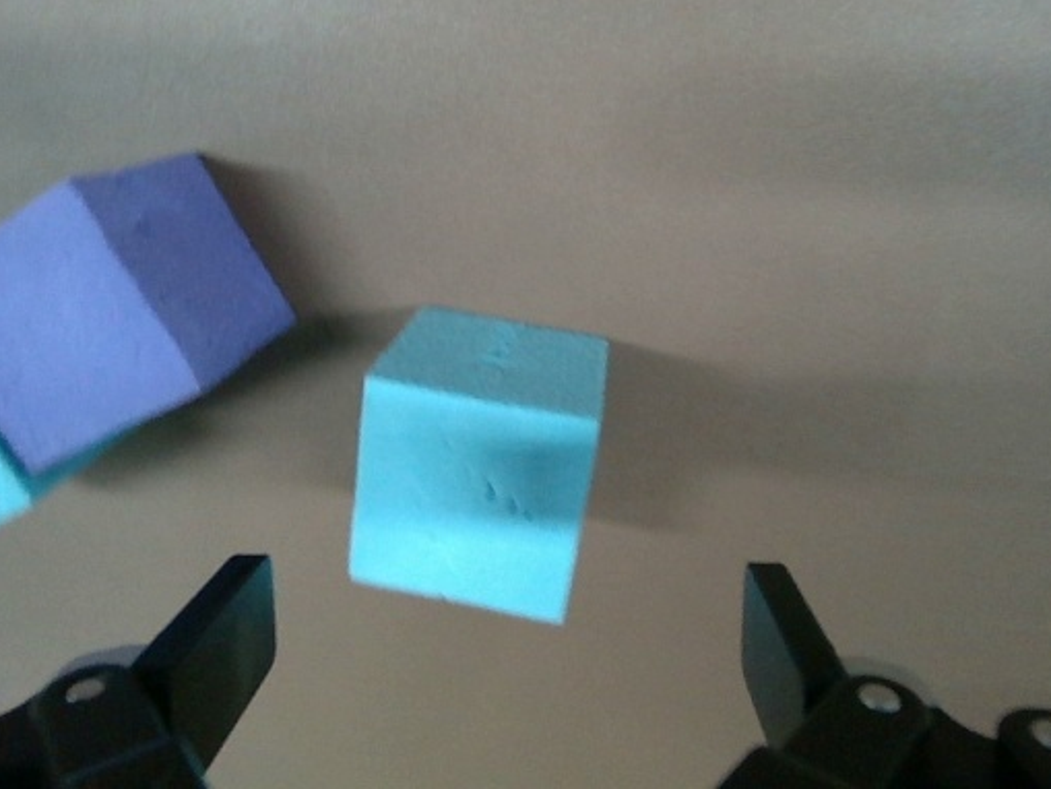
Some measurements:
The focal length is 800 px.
How broad is the cyan block at (482, 463)? In centimeters, please. Format: JSON
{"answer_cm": 5.9}
Give the depth of the cyan block at (482, 463) relative to the camera. In centimeters, please. Format: JSON
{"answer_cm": 19.8}
Tell me the distance from the viewpoint to the purple block at (102, 304). In centimeters, please. Format: JSON
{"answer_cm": 19.5}
